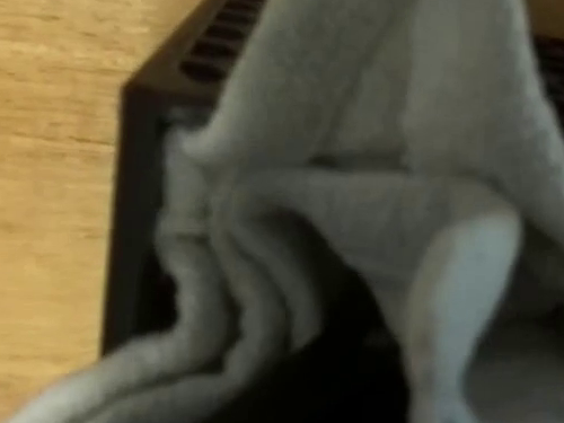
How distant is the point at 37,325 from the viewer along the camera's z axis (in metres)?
0.275

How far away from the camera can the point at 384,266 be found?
0.097 meters

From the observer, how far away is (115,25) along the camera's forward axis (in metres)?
0.238

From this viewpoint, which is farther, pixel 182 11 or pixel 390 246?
pixel 182 11

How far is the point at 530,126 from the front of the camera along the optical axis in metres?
0.087

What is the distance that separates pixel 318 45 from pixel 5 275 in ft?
0.644

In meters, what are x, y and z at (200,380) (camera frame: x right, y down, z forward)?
(-0.010, 0.022, 0.112)

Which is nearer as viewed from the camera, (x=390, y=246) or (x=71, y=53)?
(x=390, y=246)

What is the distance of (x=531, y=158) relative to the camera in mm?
88

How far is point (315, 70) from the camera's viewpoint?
0.326 feet

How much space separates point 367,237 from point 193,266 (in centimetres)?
2.9

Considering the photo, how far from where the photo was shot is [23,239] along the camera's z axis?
264 mm

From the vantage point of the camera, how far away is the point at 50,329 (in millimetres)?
276

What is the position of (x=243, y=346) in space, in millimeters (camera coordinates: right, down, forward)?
(-5, 18, 114)

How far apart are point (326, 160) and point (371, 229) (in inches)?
0.52

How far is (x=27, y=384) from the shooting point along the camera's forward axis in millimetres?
284

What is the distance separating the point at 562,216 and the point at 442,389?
24mm

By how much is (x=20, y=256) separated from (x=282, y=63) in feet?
0.614

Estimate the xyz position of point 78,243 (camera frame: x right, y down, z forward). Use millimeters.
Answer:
(-61, 9, 264)

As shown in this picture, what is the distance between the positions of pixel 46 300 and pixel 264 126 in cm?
18.6
